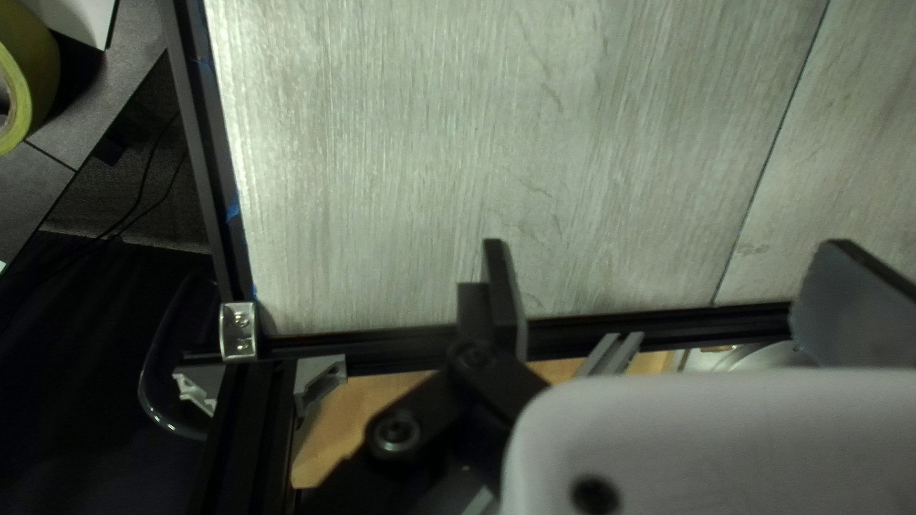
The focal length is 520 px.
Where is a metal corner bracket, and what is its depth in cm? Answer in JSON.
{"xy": [238, 331], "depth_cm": 30.4}
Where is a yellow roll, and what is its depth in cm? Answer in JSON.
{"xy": [34, 71], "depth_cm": 31.3}
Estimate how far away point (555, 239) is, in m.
0.315
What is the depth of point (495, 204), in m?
0.296
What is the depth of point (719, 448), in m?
0.072
